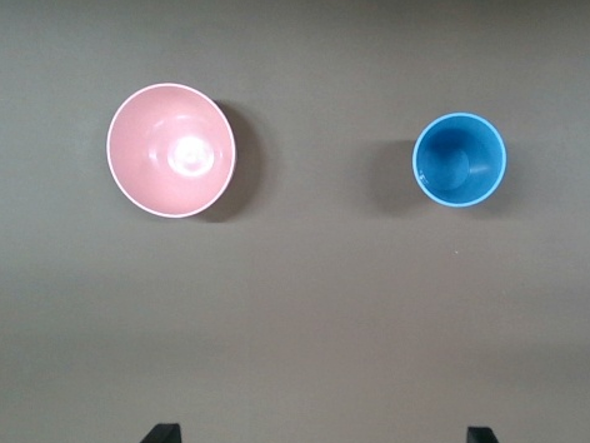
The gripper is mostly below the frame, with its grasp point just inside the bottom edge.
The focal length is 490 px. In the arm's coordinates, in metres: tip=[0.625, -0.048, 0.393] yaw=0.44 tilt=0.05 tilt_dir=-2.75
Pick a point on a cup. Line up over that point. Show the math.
Cup: pixel (458, 160)
Where the gripper would land: (366, 274)
Gap right in the image: about 0.101 m
Gap up in the image: about 0.125 m
Image right, in the arm's axes = (cos(yaw), sin(yaw)) = (cos(0.44), sin(0.44)) = (0.905, 0.426)
Image up, in the arm's axes = (-sin(yaw), cos(yaw)) = (-0.426, 0.905)
Move = gap right * image right + gap up * image up = 0.101 * (0.905, 0.426) + 0.125 * (-0.426, 0.905) = (0.038, 0.156) m
Goal = tip + move = (0.625, -0.048) + (0.038, 0.156) = (0.663, 0.108) m
Distance to move = sqrt(0.038^2 + 0.156^2) = 0.161 m
Already lined up (within 0.02 m)? 0.161 >= 0.02, so no
